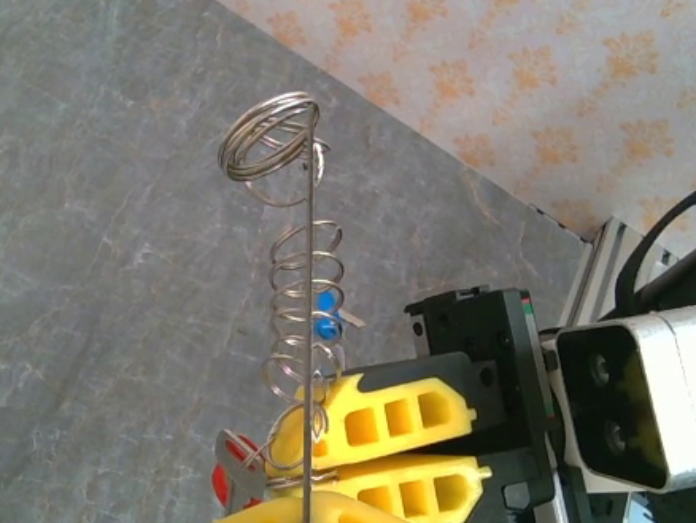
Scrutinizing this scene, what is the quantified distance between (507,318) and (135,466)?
0.938ft

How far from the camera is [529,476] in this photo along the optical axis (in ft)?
0.65

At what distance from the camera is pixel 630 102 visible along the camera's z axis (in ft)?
2.25

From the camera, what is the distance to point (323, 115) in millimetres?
687

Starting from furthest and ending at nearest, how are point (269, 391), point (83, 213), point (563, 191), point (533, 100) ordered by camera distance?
point (563, 191)
point (533, 100)
point (83, 213)
point (269, 391)

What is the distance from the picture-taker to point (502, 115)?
2.478 feet

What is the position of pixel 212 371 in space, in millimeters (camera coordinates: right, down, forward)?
(-100, 81, 452)

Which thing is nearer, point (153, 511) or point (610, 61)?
point (153, 511)

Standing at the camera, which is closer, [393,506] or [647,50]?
[393,506]

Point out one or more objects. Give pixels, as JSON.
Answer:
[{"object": "red plastic tag", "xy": [221, 479]}, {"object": "small blue plastic tag", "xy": [323, 309]}]

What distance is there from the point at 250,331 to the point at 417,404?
308 mm

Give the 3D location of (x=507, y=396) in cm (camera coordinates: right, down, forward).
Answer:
(5.3, 4.5, 21.0)

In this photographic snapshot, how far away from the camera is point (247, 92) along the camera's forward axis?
66.3 cm

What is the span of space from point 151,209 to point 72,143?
96 millimetres

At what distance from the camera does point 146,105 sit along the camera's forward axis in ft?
1.95

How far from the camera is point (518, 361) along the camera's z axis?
208 mm

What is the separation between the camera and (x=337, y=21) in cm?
77.7

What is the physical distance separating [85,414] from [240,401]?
10.8 centimetres
